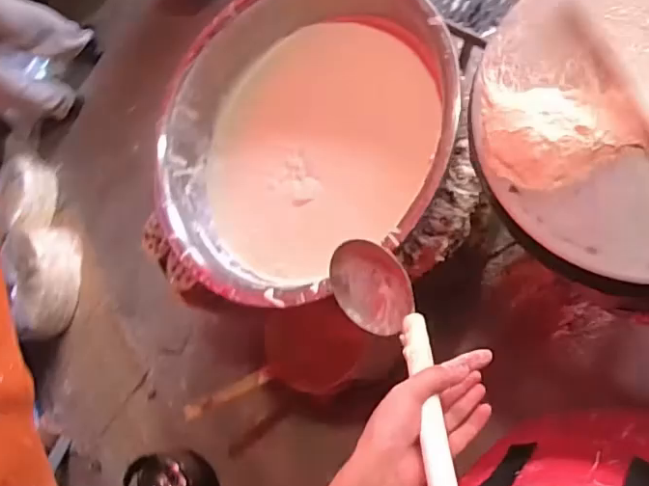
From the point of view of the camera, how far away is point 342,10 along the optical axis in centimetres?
88.4

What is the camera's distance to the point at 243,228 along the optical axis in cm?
98.6

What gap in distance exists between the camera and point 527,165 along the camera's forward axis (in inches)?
21.14

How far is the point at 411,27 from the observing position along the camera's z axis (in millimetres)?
812

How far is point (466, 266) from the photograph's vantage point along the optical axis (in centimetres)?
136.8

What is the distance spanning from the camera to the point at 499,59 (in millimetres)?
587

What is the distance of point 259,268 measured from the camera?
93.6 cm

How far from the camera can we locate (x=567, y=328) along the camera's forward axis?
4.065 feet

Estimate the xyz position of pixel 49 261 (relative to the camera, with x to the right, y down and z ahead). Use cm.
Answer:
(-95.8, 4.4, 187.4)

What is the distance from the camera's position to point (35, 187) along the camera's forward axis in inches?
78.55

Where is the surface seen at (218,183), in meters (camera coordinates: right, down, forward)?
(-0.191, -0.102, 1.041)
